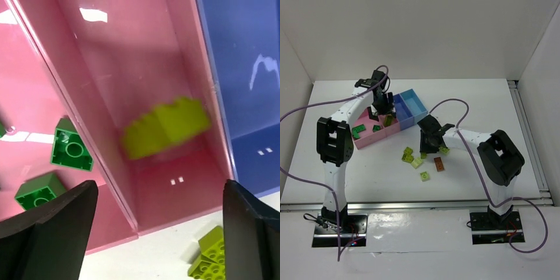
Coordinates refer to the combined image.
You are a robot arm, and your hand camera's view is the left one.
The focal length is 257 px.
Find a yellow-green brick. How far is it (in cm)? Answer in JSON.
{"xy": [165, 127], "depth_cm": 17.1}
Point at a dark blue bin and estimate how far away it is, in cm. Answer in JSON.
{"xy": [277, 98], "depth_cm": 21.5}
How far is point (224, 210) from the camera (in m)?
0.137
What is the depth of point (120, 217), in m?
0.196
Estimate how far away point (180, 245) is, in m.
0.300
